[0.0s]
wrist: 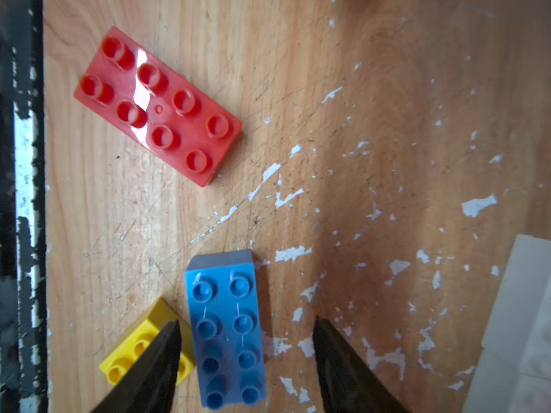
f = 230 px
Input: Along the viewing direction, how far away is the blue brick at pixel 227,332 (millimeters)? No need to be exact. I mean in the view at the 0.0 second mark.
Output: 106
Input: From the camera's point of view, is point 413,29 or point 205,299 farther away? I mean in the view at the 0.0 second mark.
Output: point 413,29
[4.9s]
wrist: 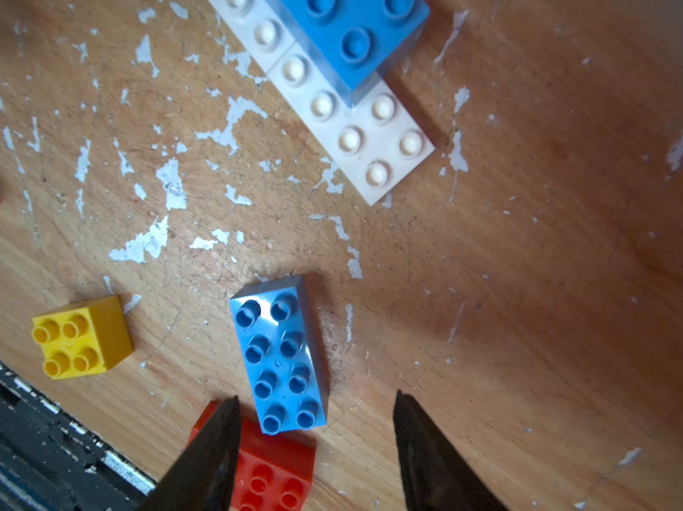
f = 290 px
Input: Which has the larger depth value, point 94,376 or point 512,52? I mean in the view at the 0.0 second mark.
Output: point 512,52
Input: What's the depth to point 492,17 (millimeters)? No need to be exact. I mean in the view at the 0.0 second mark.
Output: 137
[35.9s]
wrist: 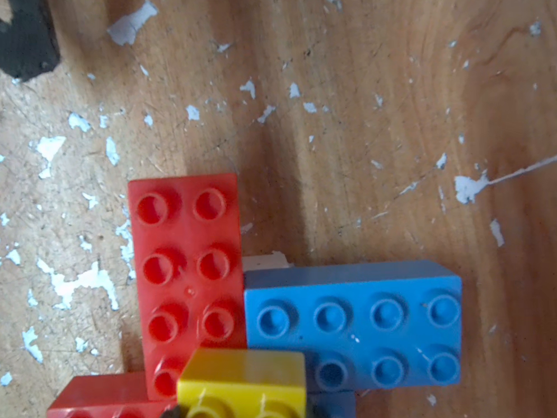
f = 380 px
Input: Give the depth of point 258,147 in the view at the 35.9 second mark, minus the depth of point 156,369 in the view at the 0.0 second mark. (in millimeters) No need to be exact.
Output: 71
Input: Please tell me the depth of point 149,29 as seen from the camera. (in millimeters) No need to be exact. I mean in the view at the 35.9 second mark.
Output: 131
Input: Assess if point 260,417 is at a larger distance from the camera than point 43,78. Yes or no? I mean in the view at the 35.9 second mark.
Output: no
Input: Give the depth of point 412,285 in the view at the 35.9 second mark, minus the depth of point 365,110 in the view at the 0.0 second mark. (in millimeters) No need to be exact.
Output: -22
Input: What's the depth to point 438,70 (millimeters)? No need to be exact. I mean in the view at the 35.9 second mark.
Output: 140
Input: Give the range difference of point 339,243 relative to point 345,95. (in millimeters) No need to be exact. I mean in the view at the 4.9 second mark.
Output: 36
